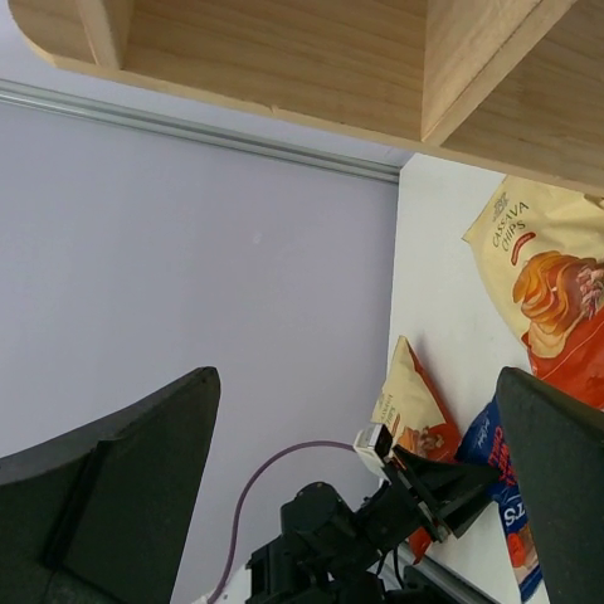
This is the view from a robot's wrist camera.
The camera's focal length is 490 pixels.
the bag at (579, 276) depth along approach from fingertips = 0.21 m
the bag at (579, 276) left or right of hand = Right
